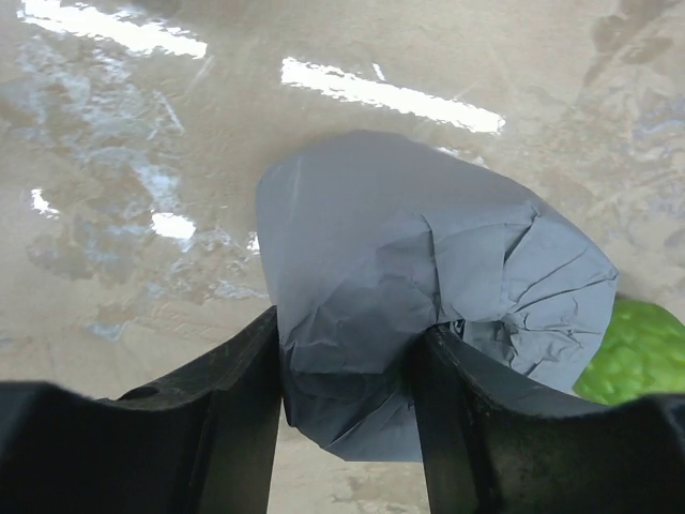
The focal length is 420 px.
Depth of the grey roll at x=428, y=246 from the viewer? From the lens, the grey roll at x=428, y=246 is about 122 mm away.
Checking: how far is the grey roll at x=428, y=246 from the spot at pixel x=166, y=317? Between the grey roll at x=428, y=246 and the spot at pixel x=166, y=317, the distance is 201 mm.
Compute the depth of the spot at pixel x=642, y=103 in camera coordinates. Looking through the camera, the spot at pixel x=642, y=103 is about 245 mm away.
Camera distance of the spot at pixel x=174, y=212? Looking through the camera, the spot at pixel x=174, y=212 is about 243 mm away.
